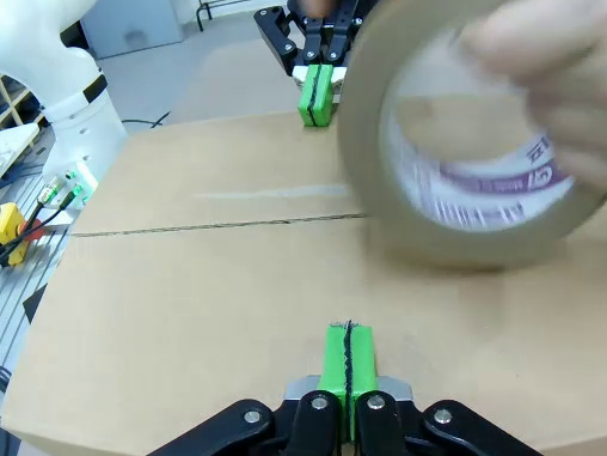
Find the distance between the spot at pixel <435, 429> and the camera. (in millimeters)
86mm

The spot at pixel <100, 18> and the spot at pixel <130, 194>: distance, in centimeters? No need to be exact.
400cm

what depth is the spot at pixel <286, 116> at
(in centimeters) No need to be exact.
30cm

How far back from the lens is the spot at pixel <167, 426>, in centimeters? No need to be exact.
15cm

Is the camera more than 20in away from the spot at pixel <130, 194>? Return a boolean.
false

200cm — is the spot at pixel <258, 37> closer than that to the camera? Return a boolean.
false

